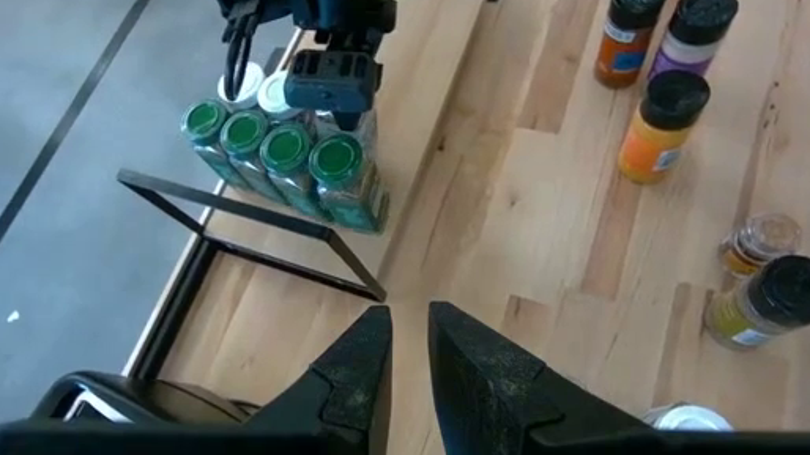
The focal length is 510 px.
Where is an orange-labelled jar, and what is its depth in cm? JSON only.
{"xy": [676, 98], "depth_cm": 39.4}
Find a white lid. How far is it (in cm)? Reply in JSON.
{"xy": [270, 101], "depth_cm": 44.2}
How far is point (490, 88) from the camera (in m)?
0.569
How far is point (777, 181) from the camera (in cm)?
45.5
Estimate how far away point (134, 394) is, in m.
0.385
